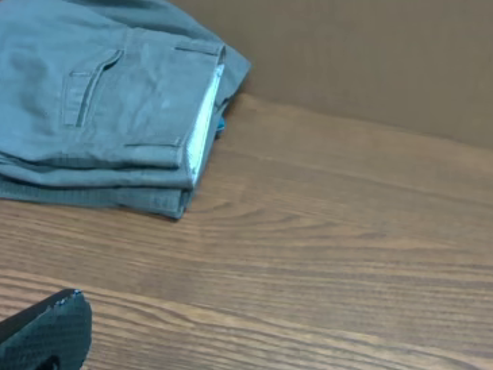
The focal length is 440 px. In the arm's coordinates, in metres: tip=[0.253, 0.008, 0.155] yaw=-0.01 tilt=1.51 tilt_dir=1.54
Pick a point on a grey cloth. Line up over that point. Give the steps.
Grey cloth: pixel (49, 112)
Spot straight below the gripper: below the picture
Error right in the picture ≈ -0.193 m
Error up in the picture ≈ 0.276 m
Picture right, in the arm's axes = (cos(yaw), sin(yaw)) = (cos(-0.01), sin(-0.01)) = (1.000, -0.010)
Picture up, in the arm's axes = (-sin(yaw), cos(yaw)) = (0.010, 1.000)
Move = error right * picture right + error up * picture up = -0.193 * (1.000, -0.010) + 0.276 * (0.010, 1.000) = (-0.190, 0.278) m
Target = tip + move = (0.253, 0.008) + (-0.190, 0.278) = (0.063, 0.286) m
Length of the move = sqrt((-0.190)^2 + 0.278^2) = 0.337 m
Lined up to begin with (within 0.02 m)? 0.337 >= 0.02, so no
